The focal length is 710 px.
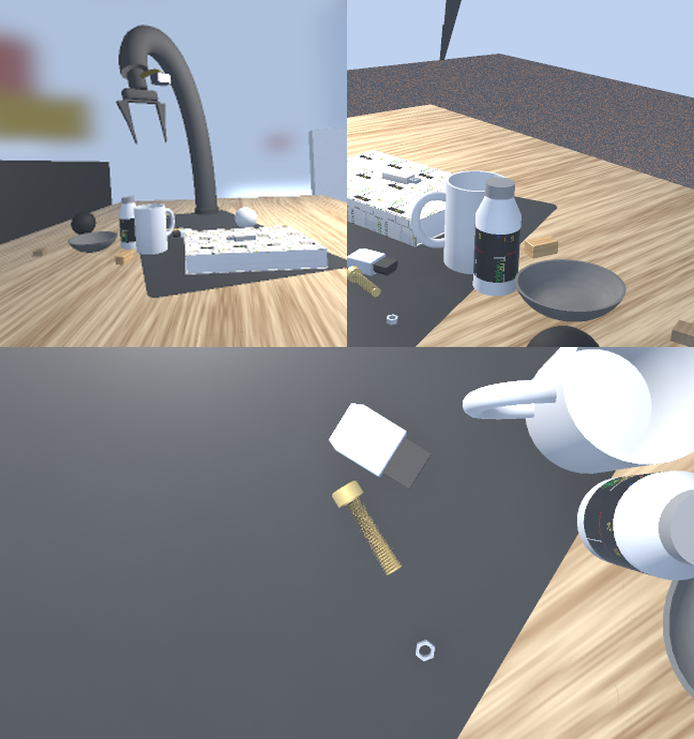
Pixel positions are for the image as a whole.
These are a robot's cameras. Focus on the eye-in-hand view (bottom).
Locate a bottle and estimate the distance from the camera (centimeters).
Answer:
[665,524], 26.6 centimeters

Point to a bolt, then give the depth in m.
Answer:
(365, 523), 0.372 m

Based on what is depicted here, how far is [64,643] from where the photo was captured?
1.323 feet

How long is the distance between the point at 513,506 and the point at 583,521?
0.122 feet

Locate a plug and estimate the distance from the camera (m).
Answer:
[378, 445], 0.366 m

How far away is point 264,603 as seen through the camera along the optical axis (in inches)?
15.43

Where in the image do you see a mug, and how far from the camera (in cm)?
[624,387], 36.4 cm

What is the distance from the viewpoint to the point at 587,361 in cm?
36.5

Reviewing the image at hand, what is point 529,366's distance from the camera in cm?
37.2

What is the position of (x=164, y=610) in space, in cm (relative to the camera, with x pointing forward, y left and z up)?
(39.7, 9.9, -3.7)

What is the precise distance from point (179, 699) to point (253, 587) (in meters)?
0.075

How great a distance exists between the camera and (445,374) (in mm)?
376

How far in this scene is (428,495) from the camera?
381mm

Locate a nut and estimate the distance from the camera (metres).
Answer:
[428, 655], 0.381 metres

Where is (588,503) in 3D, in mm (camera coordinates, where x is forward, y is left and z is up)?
(358, -123, 20)

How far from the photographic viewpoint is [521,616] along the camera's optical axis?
14.96 inches

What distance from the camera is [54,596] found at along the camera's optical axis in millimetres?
402

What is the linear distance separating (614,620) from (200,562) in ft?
0.741
